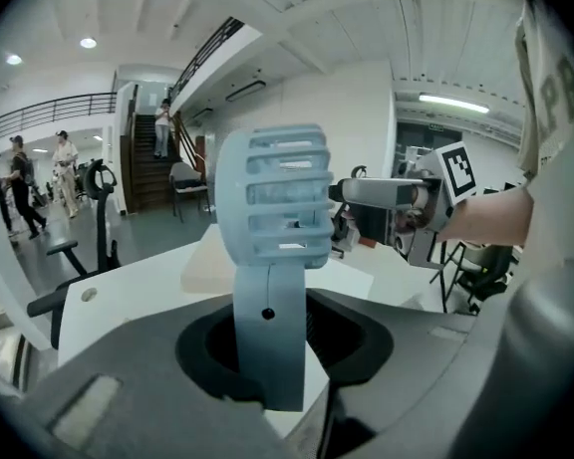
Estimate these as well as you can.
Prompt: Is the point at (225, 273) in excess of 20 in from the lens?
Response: no

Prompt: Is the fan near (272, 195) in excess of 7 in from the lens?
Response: no

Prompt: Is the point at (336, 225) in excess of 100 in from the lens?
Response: no

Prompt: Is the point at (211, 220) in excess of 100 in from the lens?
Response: no

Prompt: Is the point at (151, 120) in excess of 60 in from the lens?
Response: yes

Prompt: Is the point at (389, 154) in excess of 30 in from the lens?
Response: yes

